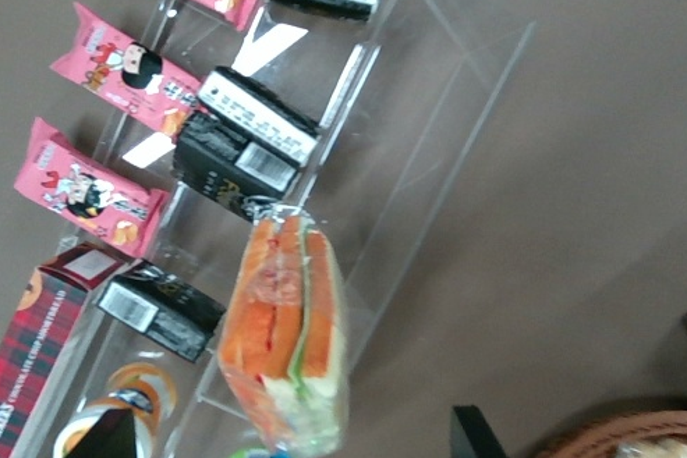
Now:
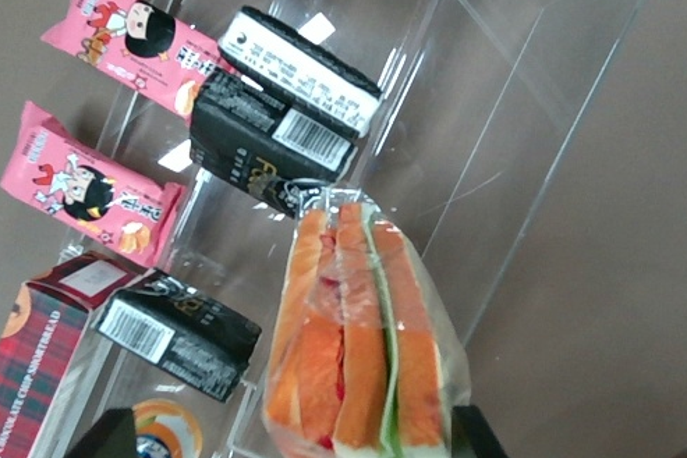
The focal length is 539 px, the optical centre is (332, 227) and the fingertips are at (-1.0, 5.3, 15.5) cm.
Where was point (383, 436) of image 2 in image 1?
[290, 371]
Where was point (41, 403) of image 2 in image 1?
[47, 363]
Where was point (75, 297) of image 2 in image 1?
[77, 279]
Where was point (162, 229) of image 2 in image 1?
[147, 226]
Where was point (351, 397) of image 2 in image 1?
[276, 350]
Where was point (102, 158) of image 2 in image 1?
[99, 166]
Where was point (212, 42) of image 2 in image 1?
[192, 78]
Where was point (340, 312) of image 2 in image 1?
[275, 295]
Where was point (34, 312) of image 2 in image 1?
[44, 291]
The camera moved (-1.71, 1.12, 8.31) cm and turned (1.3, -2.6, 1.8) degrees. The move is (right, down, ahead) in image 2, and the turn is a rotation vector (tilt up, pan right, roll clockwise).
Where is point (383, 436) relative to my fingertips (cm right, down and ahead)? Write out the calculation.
Match in image 1: (290, 371)
Lens distortion: small
Without the rotation = (290, 371) rotated by (-1.3, 2.6, -1.8) degrees = (319, 385)
Shift in x = 319 - 383 = -64 px
Pixels from centre = 319 - 332 = -13 px
Depth = (focal length × move right - pixels from centre × move ahead) / shift = (539 × (-1.71) - (-13) × 8.31) / (-64) = (-921.69 - (-108.03)) / (-64) = -813.66 / (-64) = 12.7 cm
Right of the camera = (x - centre x) × depth / focal length = (383 - 332) × 12.7 / 539 = 1.2 cm
Down from the camera = (y - centre y) × depth / focal length = (436 - 227) × 12.7 / 539 = 4.9 cm
Offset = (right, down, depth) - fingertips = (1.2, 4.9, 12.7) - (-1.0, 5.3, 15.5) = (2.2, -0.4, -2.8) cm
Between the fingers? maybe
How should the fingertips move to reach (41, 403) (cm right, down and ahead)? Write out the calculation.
Match in image 1: (47, 363)
Lens distortion: small
Without the rotation = (47, 363) rotated by (-1.3, 2.6, -1.8) degrees = (80, 381)
Shift in x = 80 - 41 = 39 px
Pixels from centre = 80 - 332 = -252 px
Depth = (focal length × move right - pixels from centre × move ahead) / shift = (539 × (-1.71) - (-252) × 8.31) / 39 = (-921.69 - (-2094.12)) / 39 = 1172.43 / 39 = 30.1 cm
Right of the camera ≈ -16.5 cm
Down from the camera ≈ 9.9 cm
Offset = (right, down, depth) - fingertips = (-16.5, 9.9, 30.1) - (-1.0, 5.3, 15.5) = (-15.5, 4.6, 14.6) cm
Between the fingers? no
